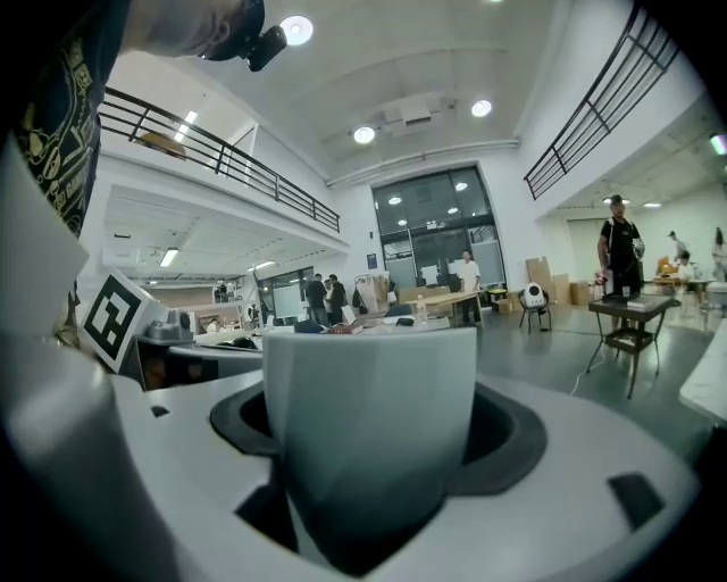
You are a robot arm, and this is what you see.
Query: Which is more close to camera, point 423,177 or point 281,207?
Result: Point 281,207
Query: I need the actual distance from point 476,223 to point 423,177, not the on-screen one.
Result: 2.20 meters
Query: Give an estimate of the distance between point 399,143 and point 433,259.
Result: 3.57 meters
